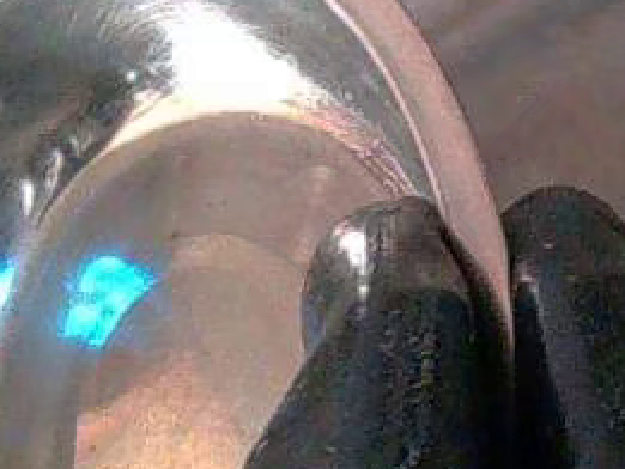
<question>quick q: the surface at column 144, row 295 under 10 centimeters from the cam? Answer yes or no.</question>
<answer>No</answer>
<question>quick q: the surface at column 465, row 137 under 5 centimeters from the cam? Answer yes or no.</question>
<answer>No</answer>
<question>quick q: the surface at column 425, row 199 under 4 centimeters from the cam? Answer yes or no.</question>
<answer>No</answer>
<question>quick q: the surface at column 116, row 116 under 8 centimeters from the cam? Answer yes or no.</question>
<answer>No</answer>
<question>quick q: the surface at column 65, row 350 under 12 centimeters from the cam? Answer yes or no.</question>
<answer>No</answer>
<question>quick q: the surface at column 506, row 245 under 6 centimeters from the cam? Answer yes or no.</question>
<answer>No</answer>
